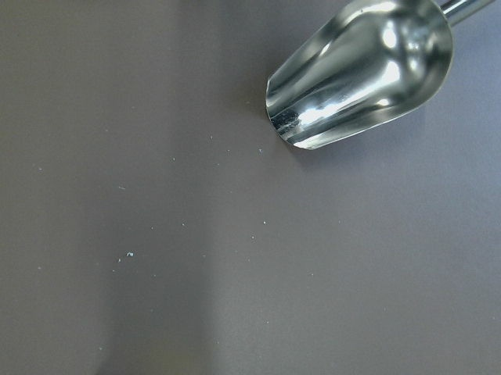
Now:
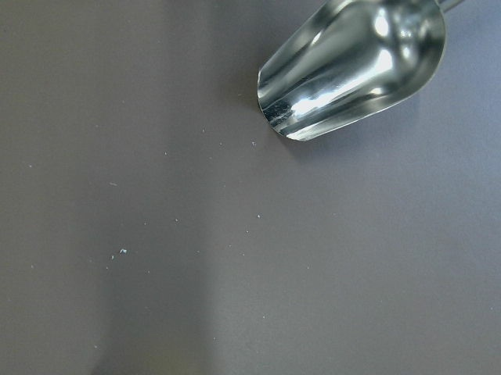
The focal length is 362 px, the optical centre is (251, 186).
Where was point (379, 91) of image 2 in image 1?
[386, 102]
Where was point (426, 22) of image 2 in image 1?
[433, 35]
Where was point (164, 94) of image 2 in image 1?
[174, 100]
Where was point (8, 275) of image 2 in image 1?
[16, 276]
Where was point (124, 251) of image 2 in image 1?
[131, 254]
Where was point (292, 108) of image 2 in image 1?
[299, 117]
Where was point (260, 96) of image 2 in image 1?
[268, 105]
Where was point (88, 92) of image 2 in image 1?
[99, 97]
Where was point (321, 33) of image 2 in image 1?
[329, 44]
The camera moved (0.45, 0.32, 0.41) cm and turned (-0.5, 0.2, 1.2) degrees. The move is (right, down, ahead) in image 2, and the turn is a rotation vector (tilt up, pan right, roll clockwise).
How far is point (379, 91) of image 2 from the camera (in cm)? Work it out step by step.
Match in image 1: (386, 102)
Lens distortion: small
Corrected for the turn = (386, 102) rotated by (0.5, -0.2, -1.2) degrees = (383, 96)
Disparity in y = 96 - 91 = 5 px, too small to triangulate
Estimated depth ≈ 28.4 cm
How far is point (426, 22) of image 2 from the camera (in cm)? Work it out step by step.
Match in image 1: (433, 35)
Lens distortion: small
Corrected for the turn = (433, 35) rotated by (0.5, -0.2, -1.2) degrees = (429, 28)
Disparity in y = 28 - 22 = 6 px, too small to triangulate
Estimated depth ≈ 27.3 cm
